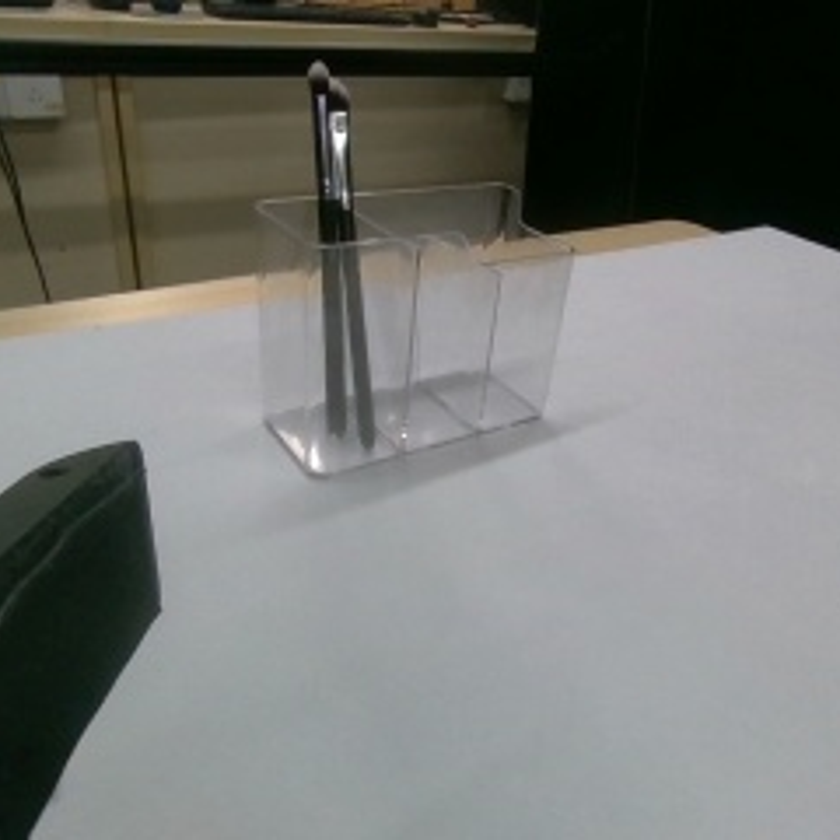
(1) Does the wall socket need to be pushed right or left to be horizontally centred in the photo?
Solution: right
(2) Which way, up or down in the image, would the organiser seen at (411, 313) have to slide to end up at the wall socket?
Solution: up
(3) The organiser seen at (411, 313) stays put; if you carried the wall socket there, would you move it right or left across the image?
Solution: right
